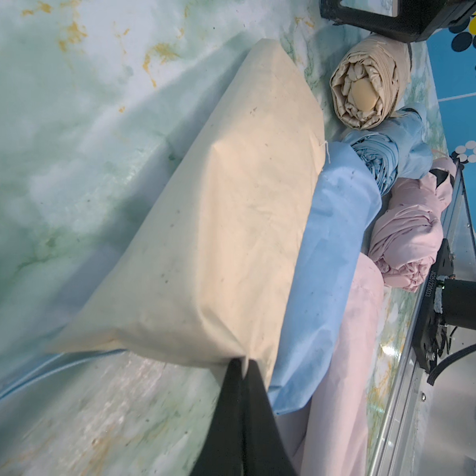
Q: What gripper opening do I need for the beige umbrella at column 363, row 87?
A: 5.8 cm
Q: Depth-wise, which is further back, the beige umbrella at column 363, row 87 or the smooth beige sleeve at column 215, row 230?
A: the beige umbrella
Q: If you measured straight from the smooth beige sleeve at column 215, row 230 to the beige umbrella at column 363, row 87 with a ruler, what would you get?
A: 18.5 cm
